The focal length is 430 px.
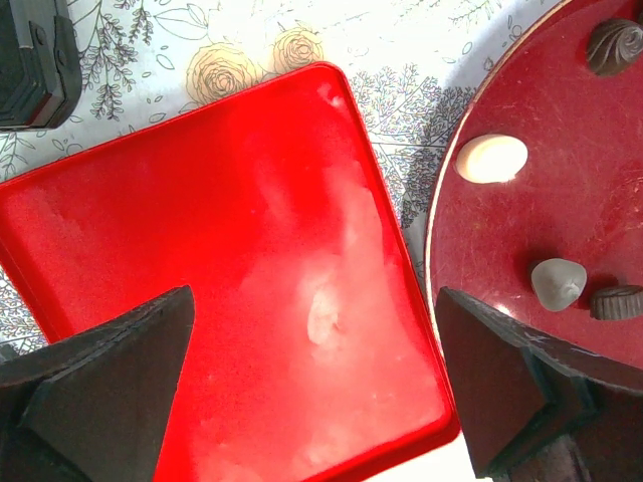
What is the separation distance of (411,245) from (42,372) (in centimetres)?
21.1

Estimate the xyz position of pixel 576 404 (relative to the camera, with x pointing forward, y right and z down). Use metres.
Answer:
(0.069, 0.041, 0.026)

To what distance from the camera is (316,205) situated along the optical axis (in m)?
0.244

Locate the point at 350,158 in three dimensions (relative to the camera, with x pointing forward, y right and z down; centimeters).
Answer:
(24.1, 1.6, -4.6)

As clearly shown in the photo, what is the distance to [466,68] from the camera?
240 mm

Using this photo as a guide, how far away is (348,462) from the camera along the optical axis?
0.930ft

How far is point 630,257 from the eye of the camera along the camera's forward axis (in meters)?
0.276

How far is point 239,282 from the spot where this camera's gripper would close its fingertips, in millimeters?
108

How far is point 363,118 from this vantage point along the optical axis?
0.228m

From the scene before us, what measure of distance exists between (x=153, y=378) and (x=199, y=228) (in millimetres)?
133

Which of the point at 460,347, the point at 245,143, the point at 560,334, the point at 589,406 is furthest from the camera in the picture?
the point at 560,334

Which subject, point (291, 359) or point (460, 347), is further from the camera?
point (291, 359)

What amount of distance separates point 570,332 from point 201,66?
27.7 centimetres

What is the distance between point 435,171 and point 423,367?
0.407 feet

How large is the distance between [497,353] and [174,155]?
18.9 cm

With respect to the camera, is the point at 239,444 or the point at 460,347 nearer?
the point at 460,347

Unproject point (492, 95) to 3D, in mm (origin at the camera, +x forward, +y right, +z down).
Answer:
(239, 95, -81)

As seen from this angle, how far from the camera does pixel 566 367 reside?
77mm

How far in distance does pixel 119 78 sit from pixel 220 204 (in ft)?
0.262

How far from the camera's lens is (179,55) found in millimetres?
219

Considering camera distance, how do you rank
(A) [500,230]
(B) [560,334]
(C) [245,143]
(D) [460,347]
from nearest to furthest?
(D) [460,347] → (C) [245,143] → (A) [500,230] → (B) [560,334]

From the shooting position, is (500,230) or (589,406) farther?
(500,230)

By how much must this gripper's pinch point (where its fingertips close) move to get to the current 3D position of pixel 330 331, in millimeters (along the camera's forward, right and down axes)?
(112, 7, 35)

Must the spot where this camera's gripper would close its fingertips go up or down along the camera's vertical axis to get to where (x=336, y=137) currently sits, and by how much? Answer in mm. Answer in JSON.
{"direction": "up", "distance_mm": 77}

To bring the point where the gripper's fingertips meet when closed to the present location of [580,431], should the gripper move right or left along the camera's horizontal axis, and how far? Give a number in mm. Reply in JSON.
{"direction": "right", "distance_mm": 43}

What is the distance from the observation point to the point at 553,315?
10.91 inches

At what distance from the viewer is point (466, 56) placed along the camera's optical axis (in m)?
0.239
